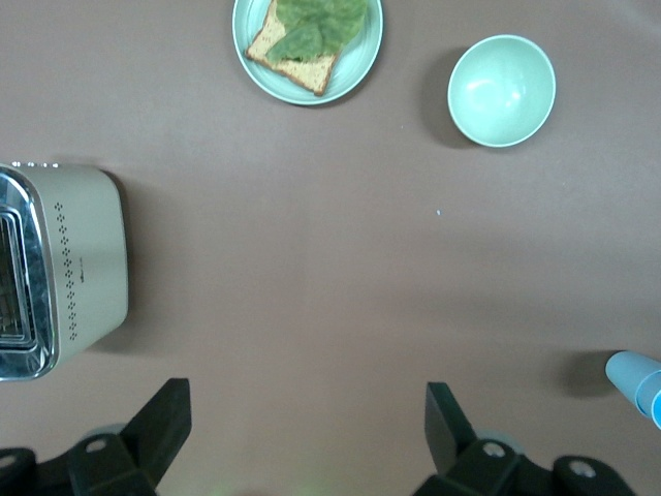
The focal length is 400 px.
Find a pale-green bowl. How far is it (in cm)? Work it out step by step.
Position in the image: (501, 88)
Endpoints: (501, 35), (501, 146)
Span in pixels = 146 − 35 = 111 px
Physical span ≈ 13.5 cm
Distance from the camera = focal length × physical span ÷ span in pixels = 400 × 13.5 ÷ 111 = 48.6 cm
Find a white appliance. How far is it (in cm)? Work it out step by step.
Position in the image: (63, 245)
Endpoints: (64, 164), (64, 360)
Span in pixels = 360 − 164 = 196 px
Physical span ≈ 24.6 cm
Distance from the camera = focal length × physical span ÷ span in pixels = 400 × 24.6 ÷ 196 = 50.2 cm
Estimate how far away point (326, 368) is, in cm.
63.6
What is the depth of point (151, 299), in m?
0.625
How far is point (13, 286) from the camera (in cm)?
44.6
